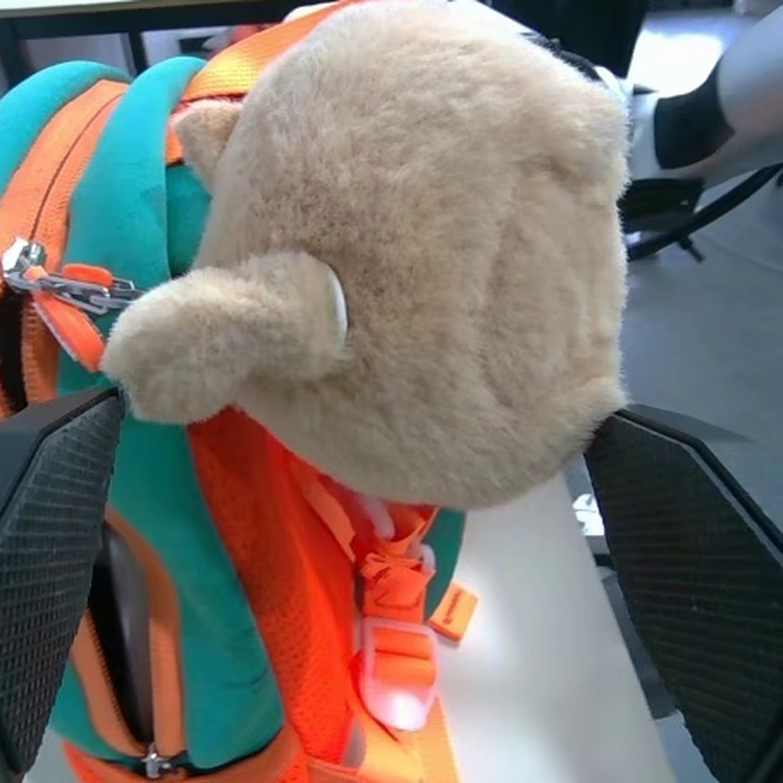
### Quick one: is the plush charm under 13 cm wide? True or false?
True

### Estimate depth: the plush charm.
9.4 cm

